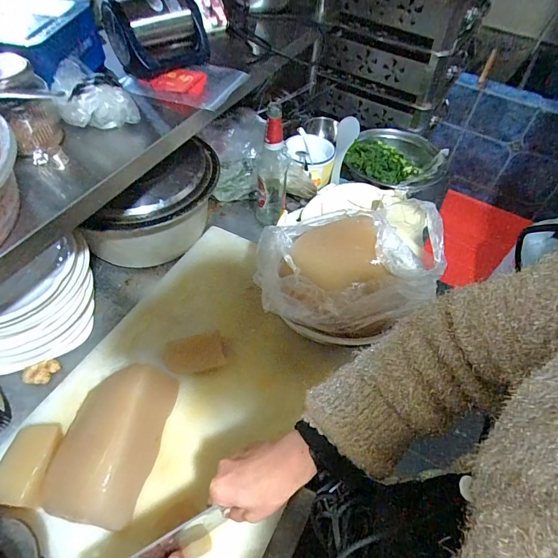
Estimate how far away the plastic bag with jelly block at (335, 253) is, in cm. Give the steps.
Opposite edges: (253, 280), (444, 249)
Physical size ≈ 32.9 cm
Size in the image = √((444 − 253)² + (280 − 249)²) = 193 px
Focal length ≈ 380 px
Distance = focal length × physical size ÷ size in the image = 380 × 32.9 ÷ 193 = 64.8 cm
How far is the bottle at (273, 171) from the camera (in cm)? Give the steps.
Opposite edges: (278, 103), (265, 226)
Physical size ≈ 25.7 cm
Size in the image = √((278 − 265)² + (226 − 103)²) = 124 px
Distance = focal length × physical size ÷ size in the image = 380 × 25.7 ÷ 124 = 78.8 cm
